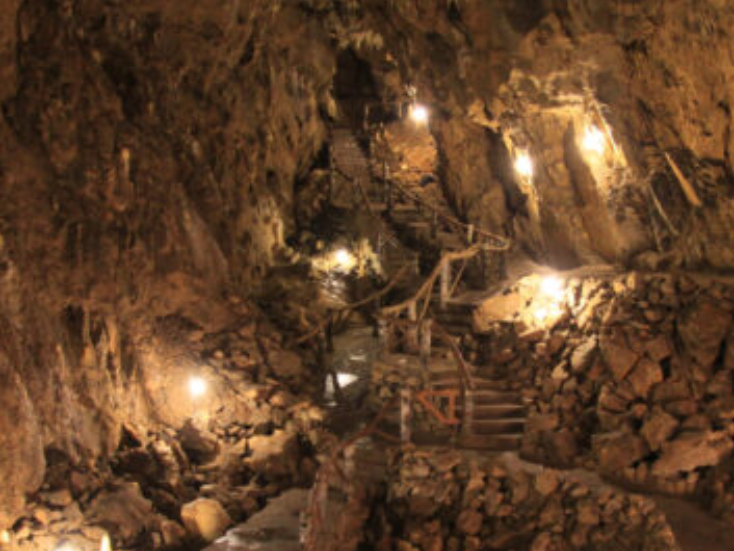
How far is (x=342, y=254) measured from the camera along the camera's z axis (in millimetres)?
23837

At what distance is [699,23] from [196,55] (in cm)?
981

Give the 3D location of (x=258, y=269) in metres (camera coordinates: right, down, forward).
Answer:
(-2.36, -0.10, 20.73)

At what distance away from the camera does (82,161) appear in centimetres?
1554

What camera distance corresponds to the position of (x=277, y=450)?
625 inches

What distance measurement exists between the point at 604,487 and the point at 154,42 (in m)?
11.6

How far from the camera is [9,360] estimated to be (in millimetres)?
12744

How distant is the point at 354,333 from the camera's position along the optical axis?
2166cm

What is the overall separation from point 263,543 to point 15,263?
533 cm

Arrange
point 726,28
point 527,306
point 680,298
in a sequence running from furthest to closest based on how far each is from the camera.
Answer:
point 527,306, point 680,298, point 726,28

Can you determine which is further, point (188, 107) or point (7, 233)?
point (188, 107)

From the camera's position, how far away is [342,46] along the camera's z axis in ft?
79.9

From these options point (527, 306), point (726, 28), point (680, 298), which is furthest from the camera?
point (527, 306)

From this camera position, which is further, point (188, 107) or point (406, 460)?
point (188, 107)

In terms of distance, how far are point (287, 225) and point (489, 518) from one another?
1180cm

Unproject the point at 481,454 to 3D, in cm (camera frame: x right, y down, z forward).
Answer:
(184, 286, 1412)

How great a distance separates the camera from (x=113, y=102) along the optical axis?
1658 centimetres

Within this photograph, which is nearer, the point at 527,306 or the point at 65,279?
the point at 65,279

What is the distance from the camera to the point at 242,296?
19387 mm

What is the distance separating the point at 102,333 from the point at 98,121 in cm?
360

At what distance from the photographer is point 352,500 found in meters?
12.8

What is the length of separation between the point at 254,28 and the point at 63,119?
5.97 metres

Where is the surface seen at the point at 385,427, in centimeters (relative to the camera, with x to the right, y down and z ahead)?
(35, 264, 1554)
